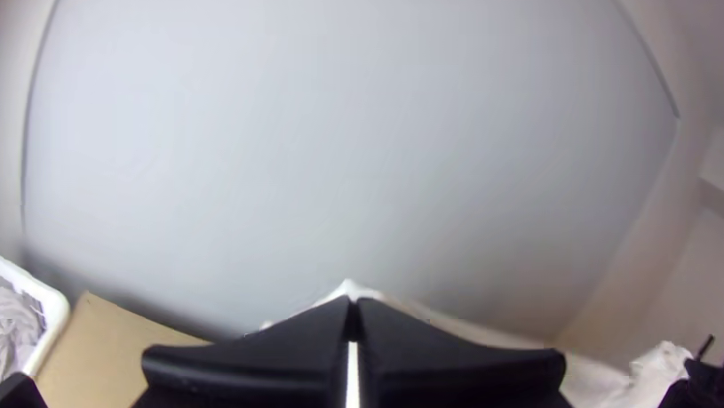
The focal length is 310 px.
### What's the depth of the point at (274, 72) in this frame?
roughly 497mm

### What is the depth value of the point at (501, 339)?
roughly 868mm

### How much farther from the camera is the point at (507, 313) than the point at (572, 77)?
roughly 241mm

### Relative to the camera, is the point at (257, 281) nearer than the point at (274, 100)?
nope

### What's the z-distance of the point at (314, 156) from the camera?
roughly 562mm

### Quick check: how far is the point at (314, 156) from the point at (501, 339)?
roughly 822mm

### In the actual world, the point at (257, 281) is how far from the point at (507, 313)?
roughly 724mm

